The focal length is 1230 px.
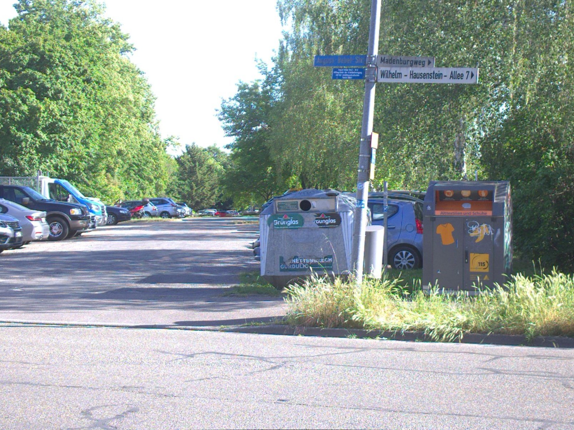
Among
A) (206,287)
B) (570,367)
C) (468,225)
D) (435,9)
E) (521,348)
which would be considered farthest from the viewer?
(435,9)

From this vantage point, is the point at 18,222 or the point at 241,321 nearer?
the point at 241,321

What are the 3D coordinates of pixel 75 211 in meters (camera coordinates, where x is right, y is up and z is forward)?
(-6.90, 0.10, 40.07)

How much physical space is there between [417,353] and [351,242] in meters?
5.60

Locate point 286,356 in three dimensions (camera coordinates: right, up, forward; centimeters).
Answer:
(0, -148, 1293)

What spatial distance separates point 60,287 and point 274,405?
12.1 metres

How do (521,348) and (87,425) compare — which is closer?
(87,425)

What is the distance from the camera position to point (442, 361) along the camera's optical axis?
41.8ft

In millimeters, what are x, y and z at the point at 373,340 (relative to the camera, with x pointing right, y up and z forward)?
(1043, -1516, 14876)

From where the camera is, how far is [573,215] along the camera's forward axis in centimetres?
2313

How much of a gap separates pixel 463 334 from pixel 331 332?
169 centimetres

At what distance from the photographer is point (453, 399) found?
389 inches

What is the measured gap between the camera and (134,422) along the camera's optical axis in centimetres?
865

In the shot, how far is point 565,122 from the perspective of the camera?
74.6 ft

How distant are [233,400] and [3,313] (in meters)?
8.94

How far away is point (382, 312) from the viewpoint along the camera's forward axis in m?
15.4

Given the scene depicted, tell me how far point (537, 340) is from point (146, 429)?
7161 mm

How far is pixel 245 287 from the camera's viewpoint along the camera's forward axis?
20768mm

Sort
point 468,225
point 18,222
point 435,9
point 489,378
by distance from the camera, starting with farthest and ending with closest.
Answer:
point 18,222 → point 435,9 → point 468,225 → point 489,378

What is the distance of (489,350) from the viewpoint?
45.8 feet

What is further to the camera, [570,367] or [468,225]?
[468,225]

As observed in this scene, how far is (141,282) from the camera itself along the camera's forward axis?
21.7 m

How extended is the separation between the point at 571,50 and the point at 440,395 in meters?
10.7
